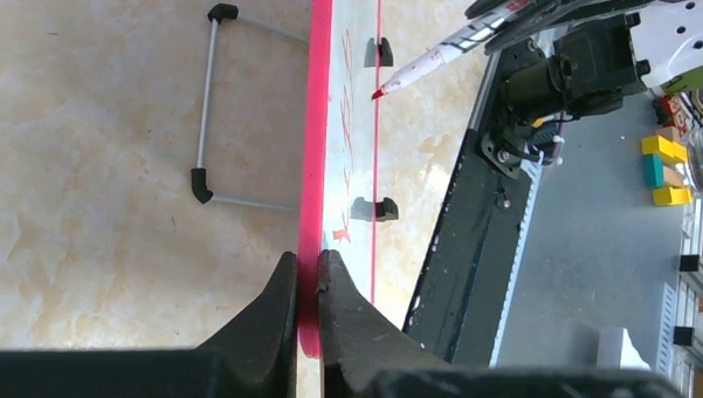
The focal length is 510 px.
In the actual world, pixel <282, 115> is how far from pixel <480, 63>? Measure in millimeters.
293 mm

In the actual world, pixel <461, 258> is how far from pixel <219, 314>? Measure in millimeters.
268 mm

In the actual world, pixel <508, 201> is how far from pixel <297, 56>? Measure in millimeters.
299 mm

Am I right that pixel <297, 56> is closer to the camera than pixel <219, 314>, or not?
No

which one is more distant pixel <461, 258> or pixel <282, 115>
Pixel <461, 258>

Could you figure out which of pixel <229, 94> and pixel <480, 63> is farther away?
Pixel <480, 63>

